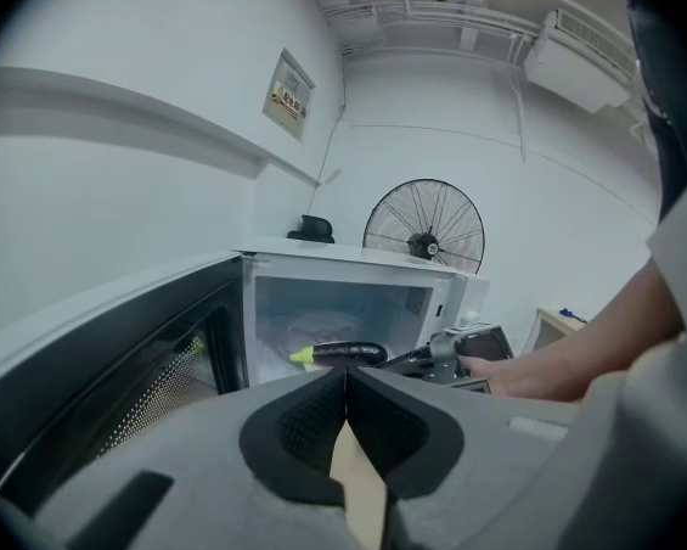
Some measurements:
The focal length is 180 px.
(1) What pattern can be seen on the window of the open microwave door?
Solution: It has a pattern of many small dots.
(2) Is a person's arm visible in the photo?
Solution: Yes, a bare forearm reaches in from the right side.
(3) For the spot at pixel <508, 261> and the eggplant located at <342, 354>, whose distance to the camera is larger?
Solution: spot at pixel <508, 261>
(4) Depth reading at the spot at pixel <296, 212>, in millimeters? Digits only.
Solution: 1452
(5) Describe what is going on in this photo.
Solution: A hand-held gripper with dark jaws is in front of an open white microwave in a white-walled room. A person's arm reaches in from the right, and a second gripper-like device is near the hand. A dark vegetable with a green end lies at the opening, and other things, including a round fan, are in the background.
